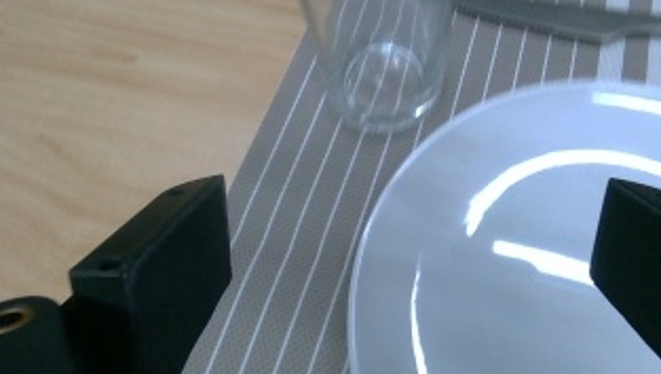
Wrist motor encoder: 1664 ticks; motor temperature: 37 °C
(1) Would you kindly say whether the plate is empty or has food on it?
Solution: The part of the plate in view is empty.
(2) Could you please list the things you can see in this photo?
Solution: A plate, a clear glass, a striped placemat, a grey utensil, a wooden table and black gripper fingers.
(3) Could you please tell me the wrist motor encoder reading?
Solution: 1664 ticks
(4) Is the spot at pixel (400, 286) in excess of 10 cm from the lens? Reply YES or NO.
Solution: YES
(5) Which of the spot at pixel (165, 17) or the white plate @ (552, 349) is the shorter distance from the camera?
Solution: The white plate @ (552, 349)
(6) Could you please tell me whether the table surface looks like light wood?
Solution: Yes, the table surface looks like light wood.
